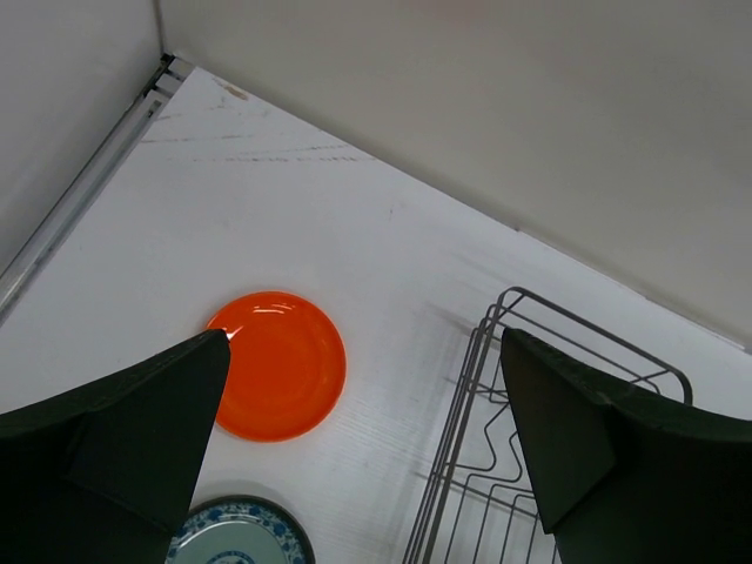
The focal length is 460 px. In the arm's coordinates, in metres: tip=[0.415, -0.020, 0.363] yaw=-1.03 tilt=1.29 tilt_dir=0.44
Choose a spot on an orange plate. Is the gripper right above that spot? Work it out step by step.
Orange plate: at (279, 366)
Spot straight below the gripper: (259, 428)
Offset right in the image ≈ 0.014 m
Offset up in the image ≈ 0.063 m
Image right, in the arm's axes = (cos(yaw), sin(yaw)) = (cos(-1.03), sin(-1.03)) = (0.515, -0.857)
Image up, in the arm's axes = (-sin(yaw), cos(yaw)) = (0.857, 0.515)
Move = offset right · image right + offset up · image up = 0.014 · (0.515, -0.857) + 0.063 · (0.857, 0.515) = (0.061, 0.020) m
New position = tip + move = (0.415, -0.020) + (0.061, 0.020) = (0.476, 0.000) m
Distance to move = √(0.061² + 0.020²) = 0.064 m
Lined up (within 0.02 m)? 0.064 ≥ 0.02, so no
